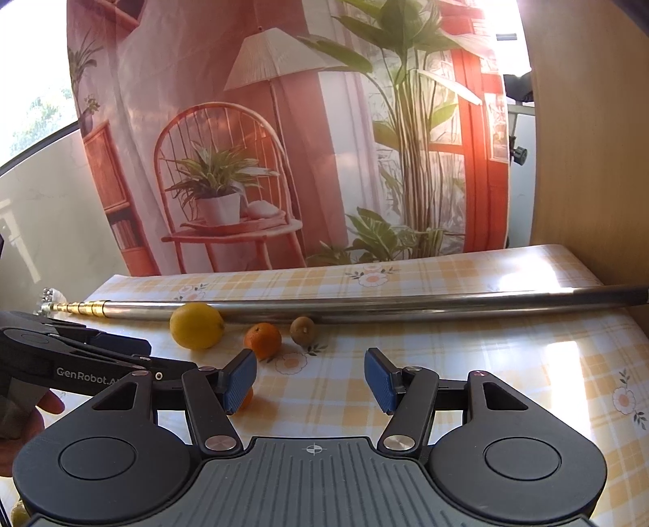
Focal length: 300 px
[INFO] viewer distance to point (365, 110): 548 mm
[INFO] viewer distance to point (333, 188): 671 mm
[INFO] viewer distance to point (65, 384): 110 mm
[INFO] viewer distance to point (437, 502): 38 mm
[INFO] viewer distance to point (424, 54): 441 mm
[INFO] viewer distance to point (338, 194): 676 mm
